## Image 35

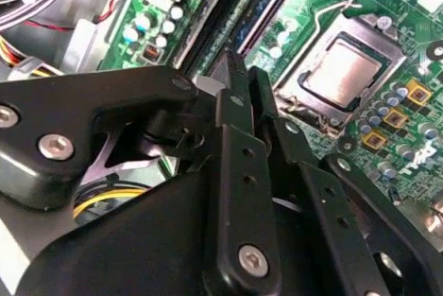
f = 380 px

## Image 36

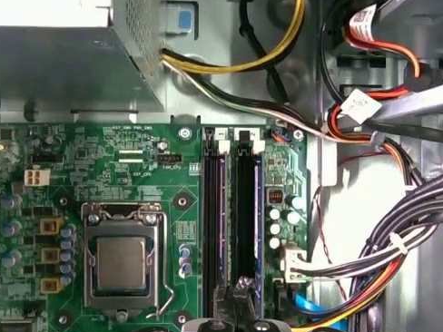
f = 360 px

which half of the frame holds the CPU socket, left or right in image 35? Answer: Right
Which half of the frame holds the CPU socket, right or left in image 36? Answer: Left
